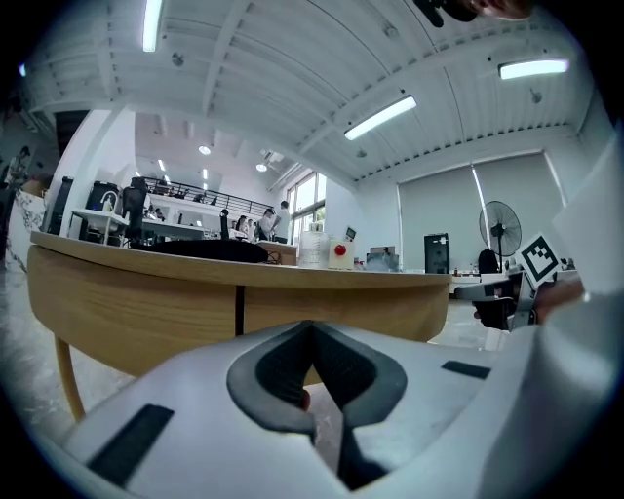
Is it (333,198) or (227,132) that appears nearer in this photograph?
(227,132)

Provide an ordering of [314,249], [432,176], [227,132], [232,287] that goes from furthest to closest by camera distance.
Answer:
[432,176] → [227,132] → [314,249] → [232,287]

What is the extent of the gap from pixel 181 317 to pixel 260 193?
7289mm

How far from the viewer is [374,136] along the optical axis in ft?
7.692

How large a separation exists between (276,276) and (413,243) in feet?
11.781

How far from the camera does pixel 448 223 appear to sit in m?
2.348

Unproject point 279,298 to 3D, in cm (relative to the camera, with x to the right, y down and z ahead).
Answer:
(-2.9, 4.4, 12.5)

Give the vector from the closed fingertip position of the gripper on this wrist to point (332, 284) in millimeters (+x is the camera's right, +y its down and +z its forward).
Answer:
(11, -22, 17)

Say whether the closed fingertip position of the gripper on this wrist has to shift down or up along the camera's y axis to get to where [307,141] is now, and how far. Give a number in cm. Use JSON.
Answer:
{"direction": "up", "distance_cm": 216.1}

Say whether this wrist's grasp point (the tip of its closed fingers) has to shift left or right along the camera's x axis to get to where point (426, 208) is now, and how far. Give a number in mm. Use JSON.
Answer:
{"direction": "right", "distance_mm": 2524}

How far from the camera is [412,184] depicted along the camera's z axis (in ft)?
9.718

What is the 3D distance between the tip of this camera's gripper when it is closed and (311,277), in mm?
33

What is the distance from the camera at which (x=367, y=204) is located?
147.81 inches

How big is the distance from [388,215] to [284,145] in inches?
110.23

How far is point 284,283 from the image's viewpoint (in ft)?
0.372

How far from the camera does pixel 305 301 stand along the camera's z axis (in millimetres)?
134

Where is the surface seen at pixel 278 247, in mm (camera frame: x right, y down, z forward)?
(-495, -25, 2149)

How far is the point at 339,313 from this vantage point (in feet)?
0.492

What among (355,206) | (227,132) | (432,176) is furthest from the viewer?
(355,206)

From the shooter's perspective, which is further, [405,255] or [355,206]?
[355,206]

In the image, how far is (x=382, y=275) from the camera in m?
0.144

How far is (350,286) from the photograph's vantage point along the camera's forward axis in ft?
0.435

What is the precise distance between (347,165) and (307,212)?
2986 millimetres

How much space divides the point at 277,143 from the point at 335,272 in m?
3.217

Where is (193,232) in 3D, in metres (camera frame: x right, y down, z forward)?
(-1.349, -0.187, 1.417)

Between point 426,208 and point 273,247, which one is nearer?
point 273,247

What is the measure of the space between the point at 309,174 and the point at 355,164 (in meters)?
3.259
